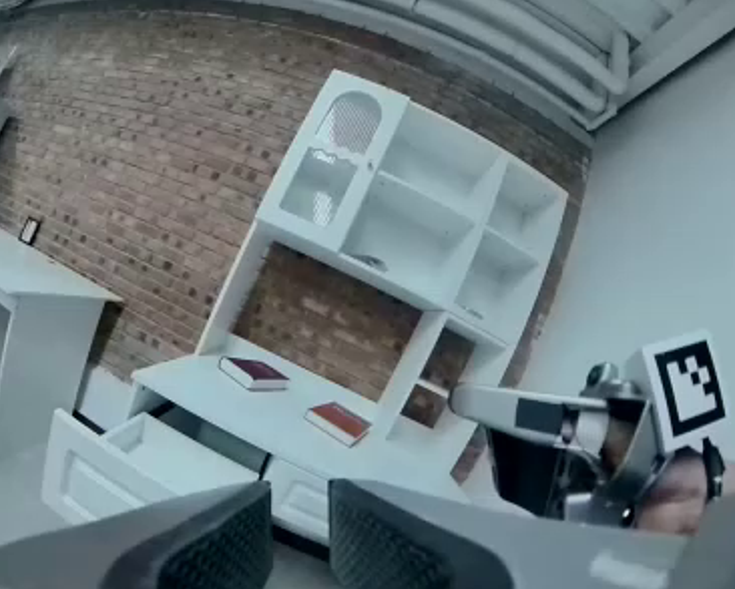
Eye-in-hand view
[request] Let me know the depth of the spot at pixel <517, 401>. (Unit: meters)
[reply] Looks like 0.201 m.
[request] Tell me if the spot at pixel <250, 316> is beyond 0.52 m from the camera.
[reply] yes
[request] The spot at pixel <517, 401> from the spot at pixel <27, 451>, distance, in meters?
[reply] I get 1.589 m.
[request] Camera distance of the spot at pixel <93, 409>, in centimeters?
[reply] Somewhere near 100.5 cm.
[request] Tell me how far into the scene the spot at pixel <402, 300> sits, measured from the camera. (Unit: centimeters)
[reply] 130.1 cm, roughly.
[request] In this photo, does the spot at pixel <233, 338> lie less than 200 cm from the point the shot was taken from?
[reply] yes
